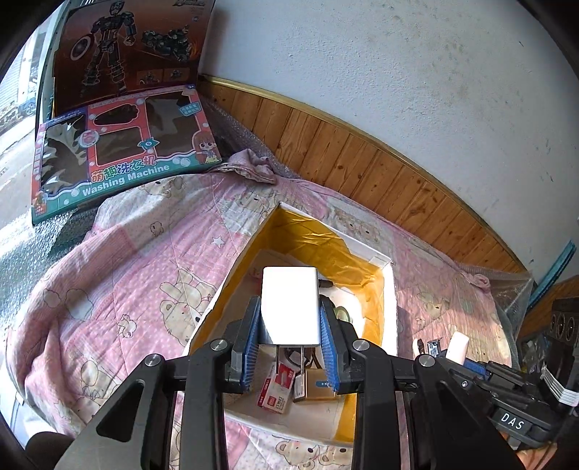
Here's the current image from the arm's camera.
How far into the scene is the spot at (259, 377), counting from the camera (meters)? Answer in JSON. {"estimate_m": 0.270}
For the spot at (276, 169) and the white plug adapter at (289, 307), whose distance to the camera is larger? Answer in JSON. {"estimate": "spot at (276, 169)"}
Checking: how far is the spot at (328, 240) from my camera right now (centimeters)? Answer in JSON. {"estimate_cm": 37.8}
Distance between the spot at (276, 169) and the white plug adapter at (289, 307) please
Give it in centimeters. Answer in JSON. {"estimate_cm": 62.1}
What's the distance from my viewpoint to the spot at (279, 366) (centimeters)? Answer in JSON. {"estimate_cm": 26.8}
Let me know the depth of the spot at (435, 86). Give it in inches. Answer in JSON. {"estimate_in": 15.6}
